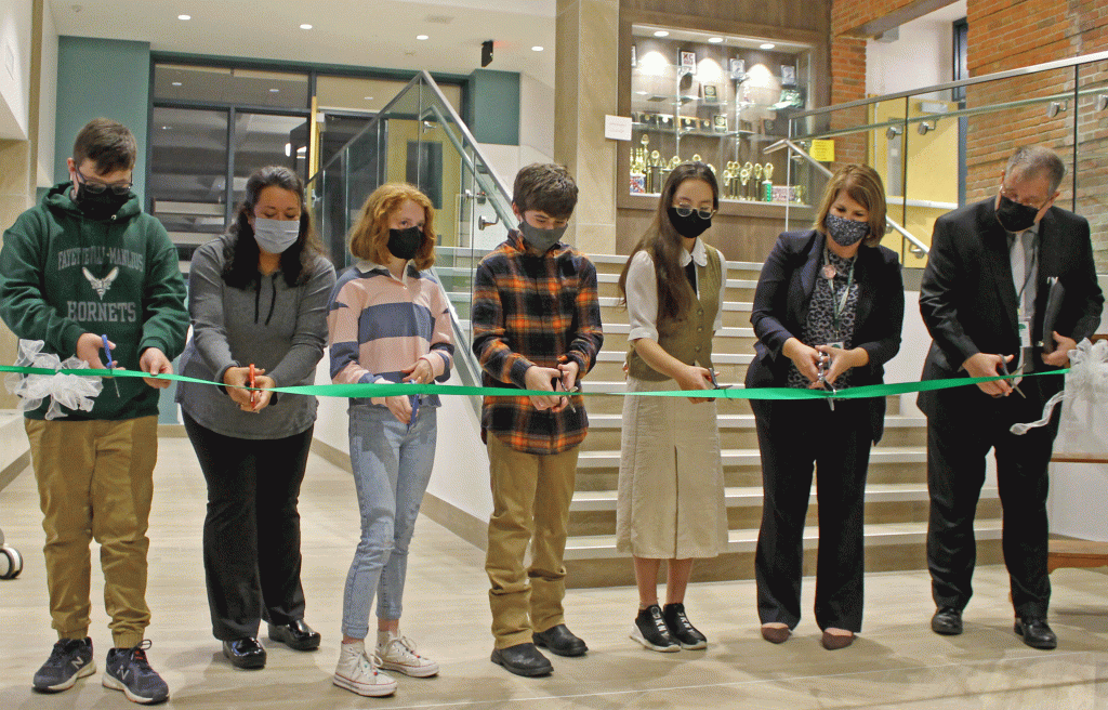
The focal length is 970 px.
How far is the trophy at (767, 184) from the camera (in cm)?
787.1
